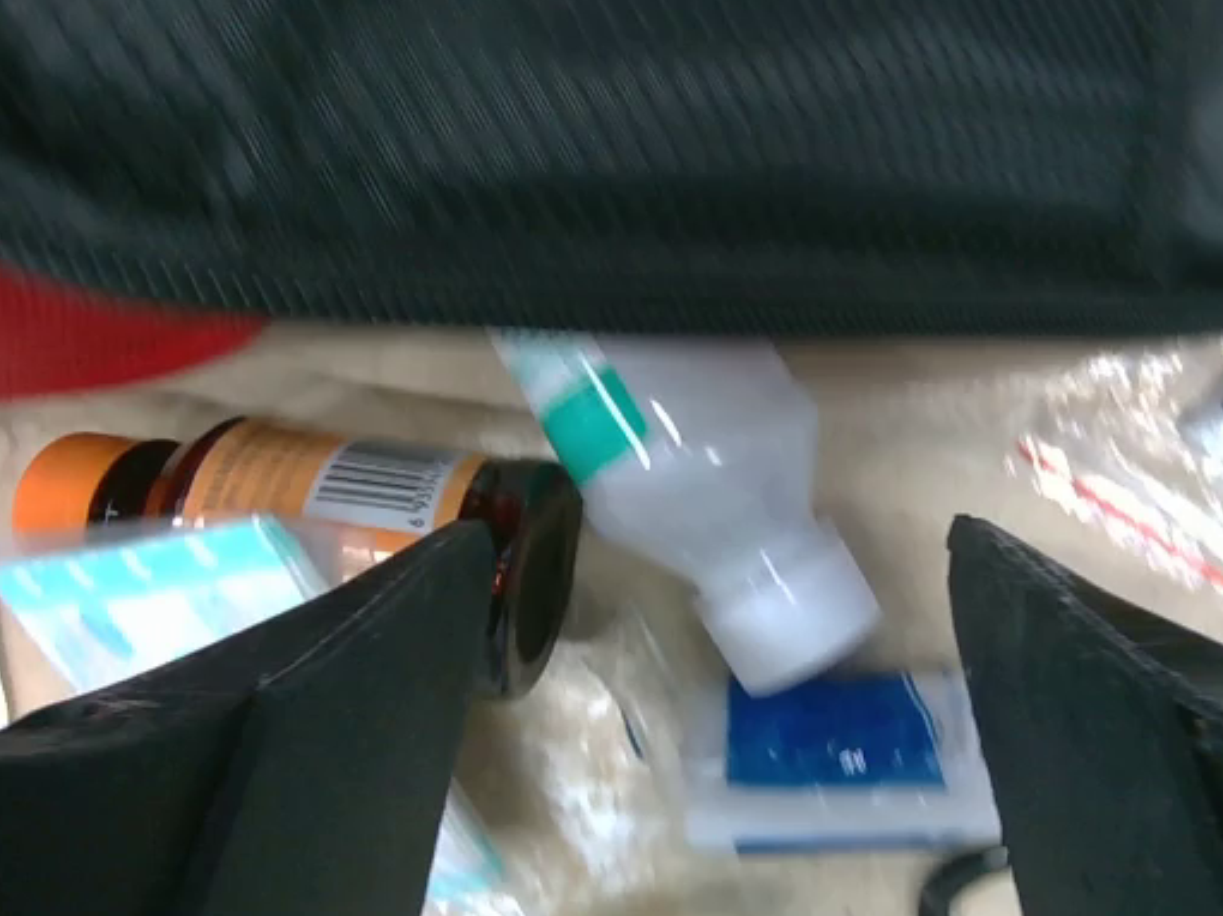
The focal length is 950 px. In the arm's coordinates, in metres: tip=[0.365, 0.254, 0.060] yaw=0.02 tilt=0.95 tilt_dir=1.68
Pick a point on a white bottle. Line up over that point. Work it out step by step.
White bottle: at (684, 437)
Where the gripper would land: (719, 538)
Offset right in the picture ~ -0.004 m
Offset up in the picture ~ 0.017 m
Picture right, in the arm's axes = (cos(yaw), sin(yaw)) = (cos(0.02), sin(0.02)) = (1.000, 0.020)
Picture up, in the arm's axes = (-sin(yaw), cos(yaw)) = (-0.020, 1.000)
Move = offset right * picture right + offset up * picture up = -0.004 * (1.000, 0.020) + 0.017 * (-0.020, 1.000) = (-0.004, 0.017) m
Goal = tip + move = (0.365, 0.254) + (-0.004, 0.017) = (0.361, 0.271) m
Length of the move = sqrt((-0.004)**2 + 0.017**2) = 0.017 m
Lined up before the move (within 0.02 m)? 0.017 < 0.02, so yes
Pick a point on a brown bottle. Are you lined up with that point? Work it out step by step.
Brown bottle: at (392, 495)
Where the gripper would land: (719, 538)
Offset right in the picture ~ -0.052 m
Offset up in the picture ~ 0.007 m
Picture right, in the arm's axes = (cos(yaw), sin(yaw)) = (cos(0.02), sin(0.02)) = (1.000, 0.020)
Picture up, in the arm's axes = (-sin(yaw), cos(yaw)) = (-0.020, 1.000)
Move = offset right * picture right + offset up * picture up = -0.052 * (1.000, 0.020) + 0.007 * (-0.020, 1.000) = (-0.052, 0.006) m
Goal = tip + move = (0.365, 0.254) + (-0.052, 0.006) = (0.313, 0.260) m
Length of the move = sqrt((-0.052)**2 + 0.006**2) = 0.052 m
Lined up (within 0.02 m)? 0.052 >= 0.02, so no
